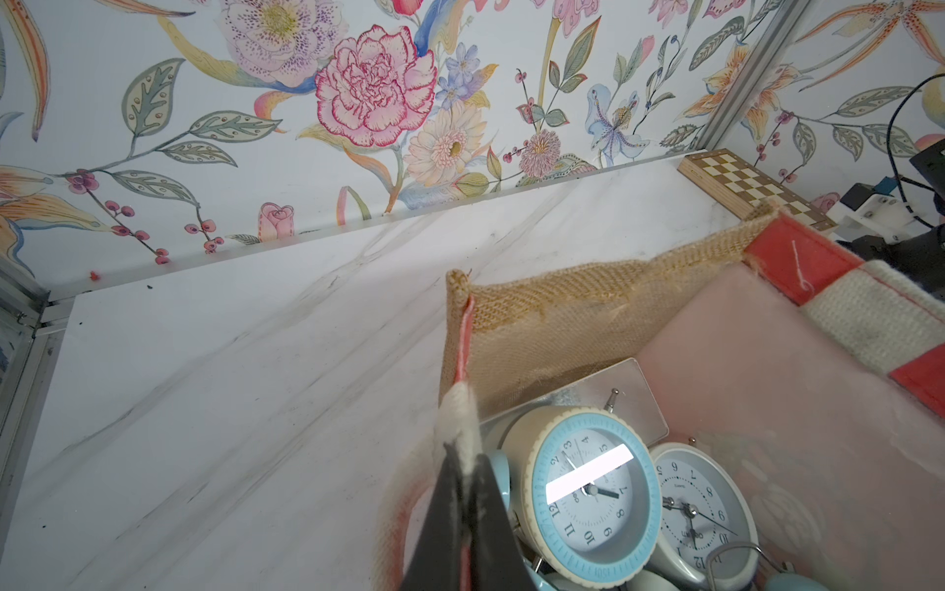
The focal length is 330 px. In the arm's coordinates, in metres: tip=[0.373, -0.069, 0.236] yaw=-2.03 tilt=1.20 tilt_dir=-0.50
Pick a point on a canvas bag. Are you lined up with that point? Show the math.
Canvas bag: pixel (563, 317)
Going straight down, the gripper lands at: (443, 555)
Gap right in the picture ≈ 0.047 m
Gap up in the picture ≈ 0.069 m
Picture right, in the arm's axes = (cos(yaw), sin(yaw)) = (cos(-2.03), sin(-2.03)) = (-0.443, -0.896)
Picture up, in the arm's axes = (-sin(yaw), cos(yaw)) = (0.896, -0.443)
Move = gap right × picture right + gap up × picture up = 0.047 × (-0.443, -0.896) + 0.069 × (0.896, -0.443) = (0.041, -0.073) m
Target = tip + move = (0.373, -0.069) + (0.041, -0.073) = (0.414, -0.142) m
Distance to move = √(0.041² + (-0.073)²) = 0.084 m
Lined up (within 0.02 m)? 0.084 ≥ 0.02, so no
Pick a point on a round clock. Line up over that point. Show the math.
Round clock: pixel (594, 490)
Going straight down, the gripper lands at: (443, 555)
Gap right in the picture ≈ 0.077 m
Gap up in the picture ≈ 0.017 m
Picture right, in the arm's axes = (cos(yaw), sin(yaw)) = (cos(-2.03), sin(-2.03)) = (-0.443, -0.896)
Picture up, in the arm's axes = (-sin(yaw), cos(yaw)) = (0.896, -0.443)
Move = gap right × picture right + gap up × picture up = 0.077 × (-0.443, -0.896) + 0.017 × (0.896, -0.443) = (-0.019, -0.077) m
Target = tip + move = (0.373, -0.069) + (-0.019, -0.077) = (0.354, -0.146) m
Distance to move = √((-0.019)² + (-0.077)²) = 0.079 m
Lined up to begin with (within 0.02 m)? 0.079 ≥ 0.02, so no
